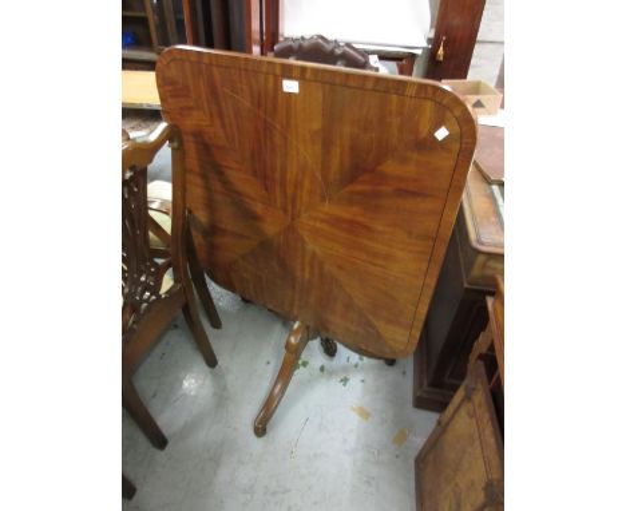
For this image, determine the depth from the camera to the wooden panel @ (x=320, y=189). Looks like 1.209 metres.
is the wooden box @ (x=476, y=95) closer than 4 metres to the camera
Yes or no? Yes.
